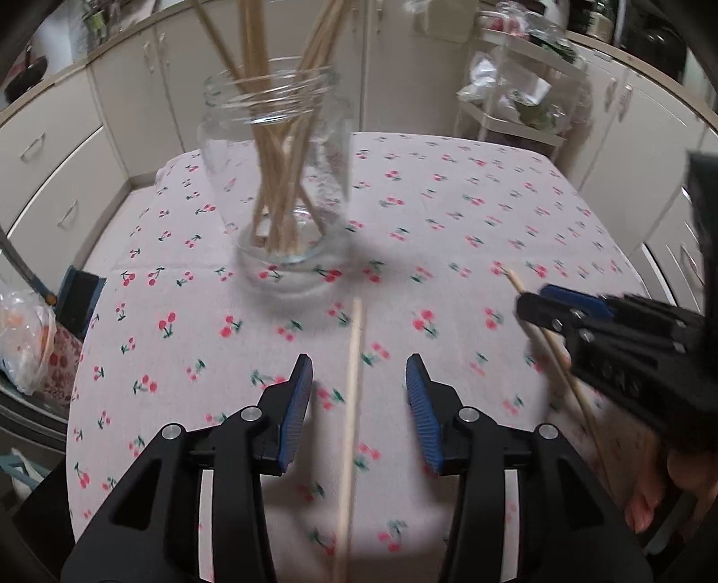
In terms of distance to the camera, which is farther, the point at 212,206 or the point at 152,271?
the point at 212,206

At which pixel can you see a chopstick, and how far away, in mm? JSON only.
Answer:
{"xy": [352, 431], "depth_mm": 127}

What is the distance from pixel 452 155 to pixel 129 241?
1.161 feet

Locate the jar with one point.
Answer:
(278, 179)

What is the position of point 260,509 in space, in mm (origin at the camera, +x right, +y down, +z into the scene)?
(-23, 53, 48)

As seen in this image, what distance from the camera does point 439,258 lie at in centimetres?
19.4

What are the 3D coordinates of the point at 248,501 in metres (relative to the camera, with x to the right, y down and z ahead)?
(-0.025, 0.048, 0.046)

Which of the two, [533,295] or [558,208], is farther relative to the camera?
[558,208]

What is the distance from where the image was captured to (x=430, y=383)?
0.099 metres

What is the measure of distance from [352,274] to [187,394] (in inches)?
5.11

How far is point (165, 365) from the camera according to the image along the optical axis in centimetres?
13.7

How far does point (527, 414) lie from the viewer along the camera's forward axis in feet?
0.428

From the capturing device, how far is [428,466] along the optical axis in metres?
0.117

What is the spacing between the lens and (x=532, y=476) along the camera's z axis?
2.13 inches

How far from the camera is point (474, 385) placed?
0.466 feet

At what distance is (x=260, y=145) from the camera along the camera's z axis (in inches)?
4.34

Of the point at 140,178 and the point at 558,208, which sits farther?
the point at 140,178

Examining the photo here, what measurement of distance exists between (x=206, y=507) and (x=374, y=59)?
999mm

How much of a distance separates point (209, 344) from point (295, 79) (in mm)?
149
